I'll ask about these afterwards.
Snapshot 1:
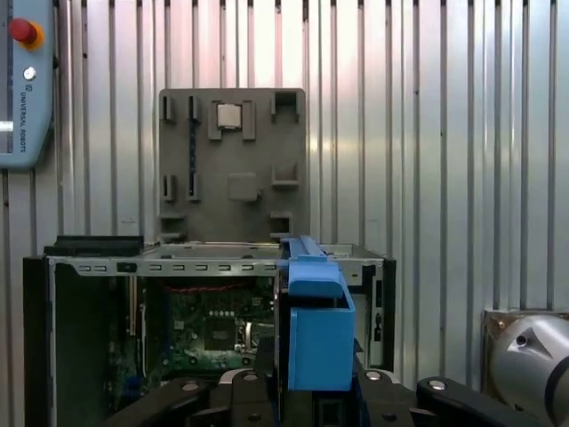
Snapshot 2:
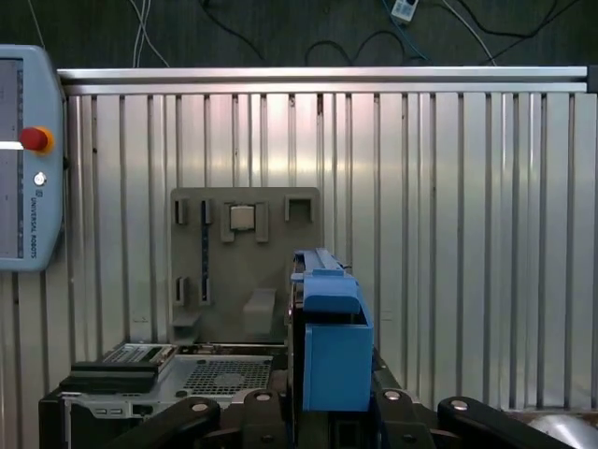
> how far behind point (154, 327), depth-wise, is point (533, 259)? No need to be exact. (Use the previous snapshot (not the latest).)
Point (533, 259) sits 7 centimeters further back.
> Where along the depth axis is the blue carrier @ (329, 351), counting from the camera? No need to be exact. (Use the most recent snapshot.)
Close to 11 centimeters.
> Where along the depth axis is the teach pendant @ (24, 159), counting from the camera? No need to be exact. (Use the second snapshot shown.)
It's about 48 centimeters away.
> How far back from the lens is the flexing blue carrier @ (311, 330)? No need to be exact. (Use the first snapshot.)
11 centimeters from the camera.
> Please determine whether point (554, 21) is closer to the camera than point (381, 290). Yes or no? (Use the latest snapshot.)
no
